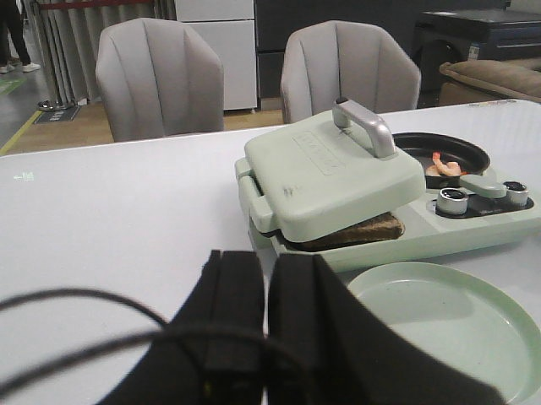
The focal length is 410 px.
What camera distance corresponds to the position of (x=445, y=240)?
472mm

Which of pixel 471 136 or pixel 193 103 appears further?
pixel 193 103

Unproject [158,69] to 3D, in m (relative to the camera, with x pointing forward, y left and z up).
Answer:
(1.688, 0.457, 0.464)

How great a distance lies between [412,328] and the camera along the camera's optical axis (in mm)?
414

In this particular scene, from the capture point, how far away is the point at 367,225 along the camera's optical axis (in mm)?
446

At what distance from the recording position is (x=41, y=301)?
1.544ft

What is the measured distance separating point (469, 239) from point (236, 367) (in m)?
0.472

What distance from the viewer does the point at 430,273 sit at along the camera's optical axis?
0.471 metres

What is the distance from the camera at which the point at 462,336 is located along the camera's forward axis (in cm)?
40.4

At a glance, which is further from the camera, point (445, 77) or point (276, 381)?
point (445, 77)

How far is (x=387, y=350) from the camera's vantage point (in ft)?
0.230

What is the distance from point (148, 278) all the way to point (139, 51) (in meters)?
1.353

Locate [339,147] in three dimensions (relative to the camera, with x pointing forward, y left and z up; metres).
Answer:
(0.519, -0.085, 0.046)

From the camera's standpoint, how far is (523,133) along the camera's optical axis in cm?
88.4

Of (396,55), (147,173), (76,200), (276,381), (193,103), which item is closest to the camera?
(276,381)

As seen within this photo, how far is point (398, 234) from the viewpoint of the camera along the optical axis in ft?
1.489

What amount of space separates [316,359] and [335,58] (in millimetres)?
1463

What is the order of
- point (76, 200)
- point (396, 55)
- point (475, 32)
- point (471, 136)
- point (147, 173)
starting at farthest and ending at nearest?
1. point (475, 32)
2. point (396, 55)
3. point (471, 136)
4. point (147, 173)
5. point (76, 200)

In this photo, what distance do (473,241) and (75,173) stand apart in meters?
0.665

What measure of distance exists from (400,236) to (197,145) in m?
0.530

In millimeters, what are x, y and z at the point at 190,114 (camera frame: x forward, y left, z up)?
(1767, 343, 296)

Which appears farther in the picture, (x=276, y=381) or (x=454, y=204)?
(x=454, y=204)

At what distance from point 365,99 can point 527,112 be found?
0.553 m
